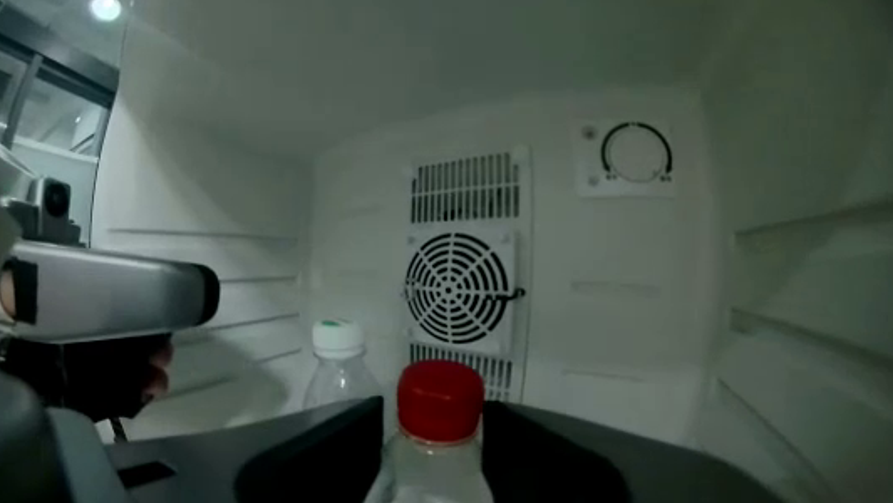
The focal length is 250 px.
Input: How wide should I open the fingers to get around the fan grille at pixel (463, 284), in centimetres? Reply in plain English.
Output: The fan grille at pixel (463, 284) measures 7.9 centimetres across.
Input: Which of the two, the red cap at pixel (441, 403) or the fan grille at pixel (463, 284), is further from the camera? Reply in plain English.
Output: Comparing how far the red cap at pixel (441, 403) and the fan grille at pixel (463, 284) are from the camera, the farther is the fan grille.
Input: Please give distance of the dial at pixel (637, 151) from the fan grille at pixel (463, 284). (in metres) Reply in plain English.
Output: Measured in 3D, the distance from the dial at pixel (637, 151) to the fan grille at pixel (463, 284) is 0.145 metres.
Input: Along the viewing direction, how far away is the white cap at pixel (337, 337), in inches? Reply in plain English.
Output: The distance between the lens and the white cap at pixel (337, 337) is 5.4 inches.
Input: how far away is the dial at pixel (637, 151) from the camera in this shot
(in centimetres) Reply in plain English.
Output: Along the camera's viewing axis, the dial at pixel (637, 151) is 12.4 centimetres out.
